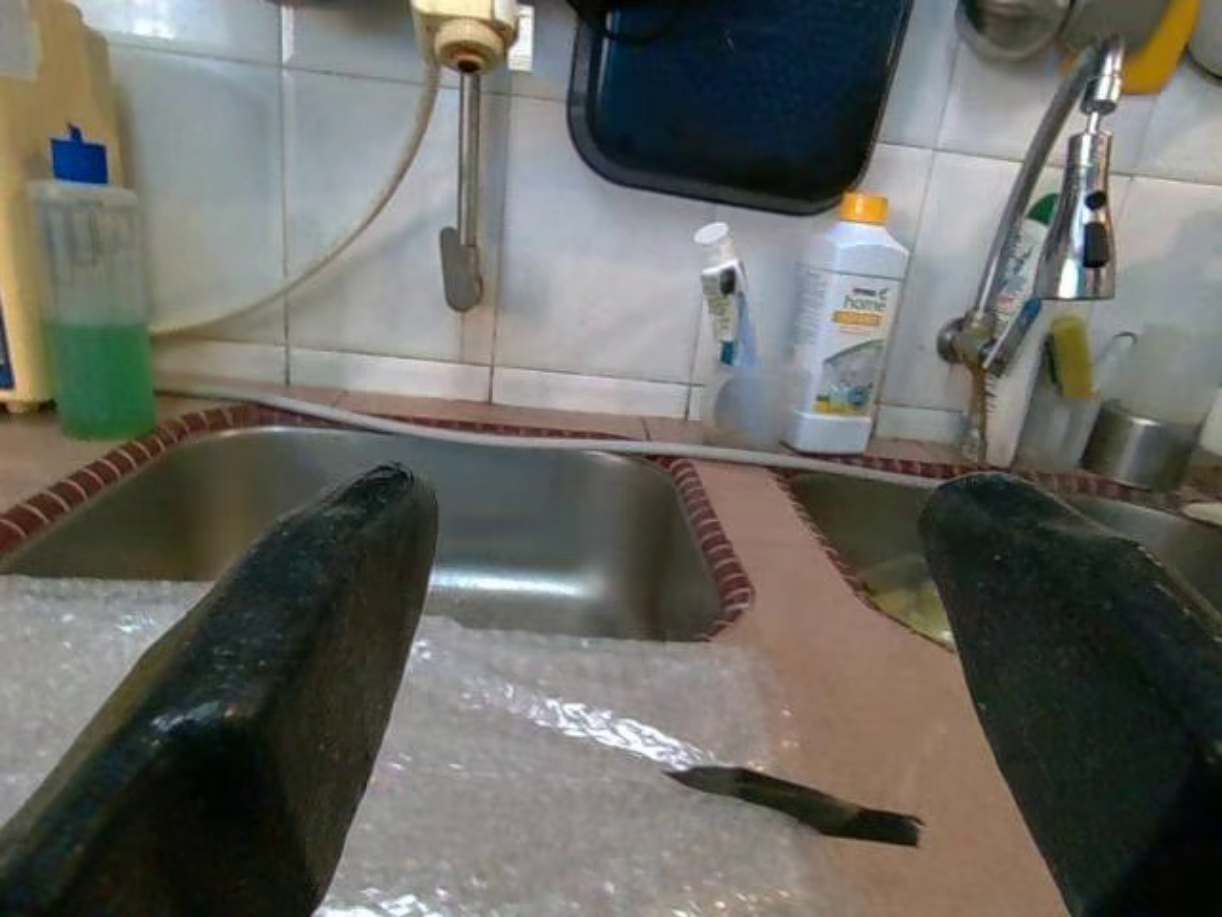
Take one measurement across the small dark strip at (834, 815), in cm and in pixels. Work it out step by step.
True span ≈ 8.9 cm
Edge pixels: (678, 769), (920, 840)
Span in the image = √((920 − 678)² + (840 − 769)²) = 252 px
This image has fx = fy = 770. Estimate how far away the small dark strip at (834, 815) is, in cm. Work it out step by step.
Distance = focal length × true span / span in the image = 770 × 8.9 / 252 = 27.2 cm
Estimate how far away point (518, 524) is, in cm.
67.4
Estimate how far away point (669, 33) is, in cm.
59.5
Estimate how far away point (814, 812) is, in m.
0.267
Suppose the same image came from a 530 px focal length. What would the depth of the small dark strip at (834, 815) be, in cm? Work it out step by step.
Distance = focal length × true span / span in the image = 530 × 8.9 / 252 = 18.7 cm
